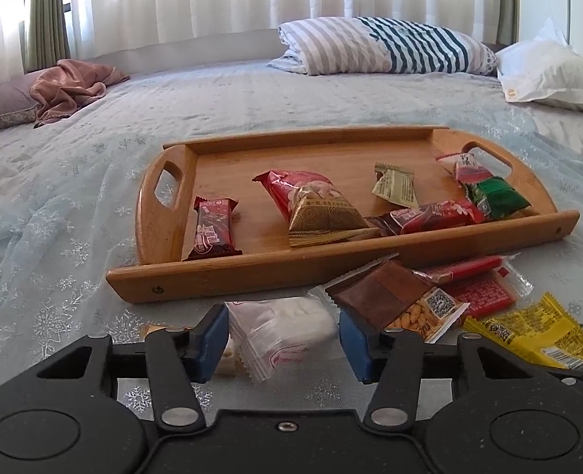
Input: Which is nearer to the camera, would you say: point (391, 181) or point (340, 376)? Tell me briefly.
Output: Should be point (340, 376).
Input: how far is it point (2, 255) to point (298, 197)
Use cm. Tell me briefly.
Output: Estimated: 27.6 cm.
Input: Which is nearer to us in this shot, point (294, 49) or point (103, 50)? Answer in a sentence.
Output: The closer one is point (294, 49).
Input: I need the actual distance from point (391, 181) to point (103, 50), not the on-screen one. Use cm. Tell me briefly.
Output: Estimated: 162.8 cm.
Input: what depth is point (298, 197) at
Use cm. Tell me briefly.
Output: 24.0 cm from the camera.
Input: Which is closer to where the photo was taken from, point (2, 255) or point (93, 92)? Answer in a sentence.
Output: Point (2, 255) is closer.
